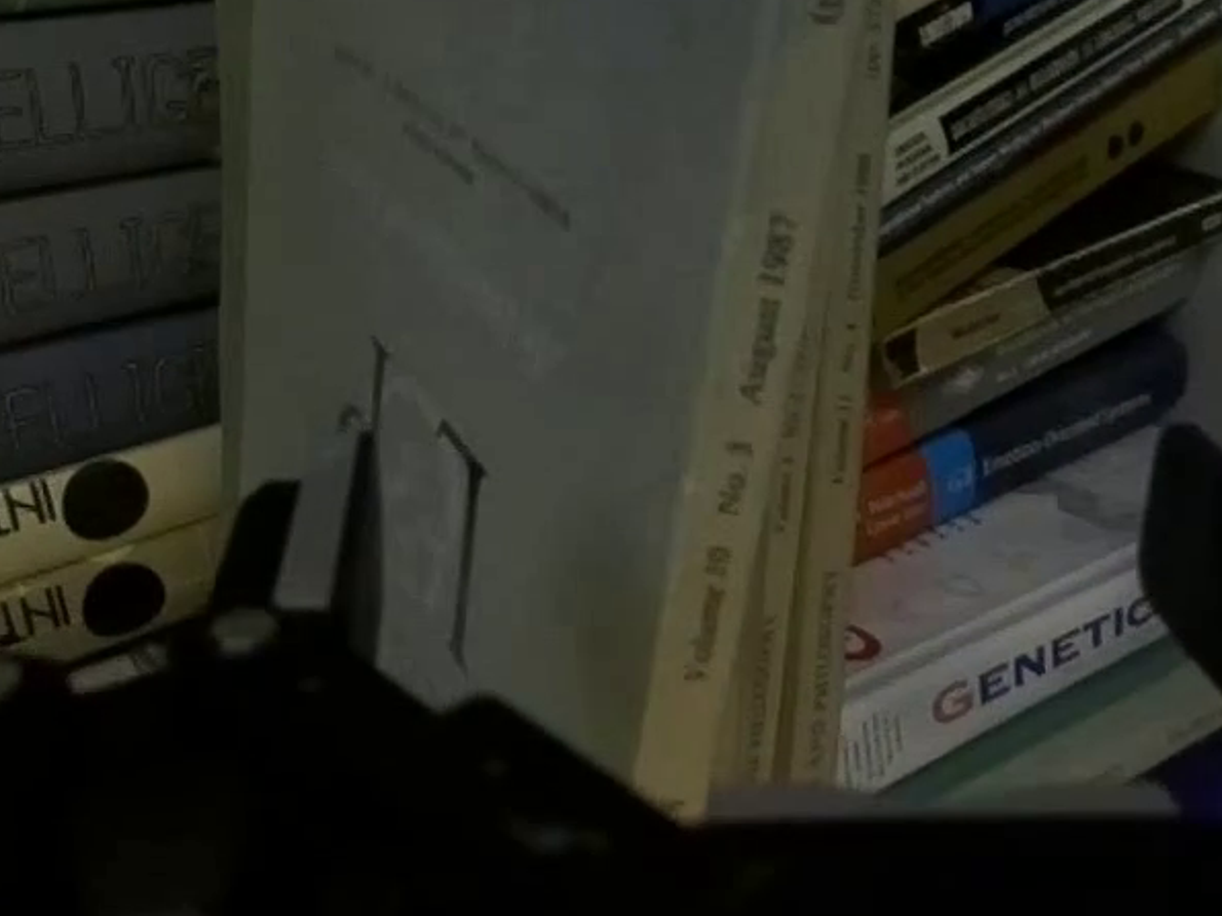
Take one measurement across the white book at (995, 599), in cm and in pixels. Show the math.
Physical size ≈ 8.0 cm
Opposite edges: (956, 520), (1044, 697)
Size in the image = √((1044 - 956)² + (697 - 520)²) = 198 px
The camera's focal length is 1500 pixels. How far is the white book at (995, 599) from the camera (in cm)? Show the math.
Distance from the camera = focal length × physical size / size in the image = 1500 × 8.0 / 198 = 60.6 cm
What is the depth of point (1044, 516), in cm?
61.3
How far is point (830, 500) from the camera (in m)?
0.285
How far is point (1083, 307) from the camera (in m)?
0.603
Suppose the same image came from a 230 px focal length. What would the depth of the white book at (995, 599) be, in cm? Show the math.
Distance from the camera = focal length × physical size / size in the image = 230 × 8.0 / 198 = 9.3 cm
